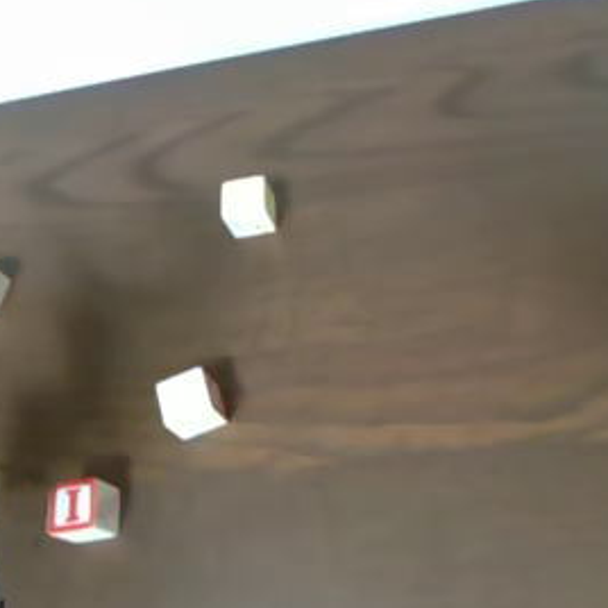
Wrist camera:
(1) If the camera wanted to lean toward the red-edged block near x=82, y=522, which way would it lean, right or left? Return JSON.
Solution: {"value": "left"}
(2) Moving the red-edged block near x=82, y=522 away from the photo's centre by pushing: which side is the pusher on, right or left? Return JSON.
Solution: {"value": "right"}
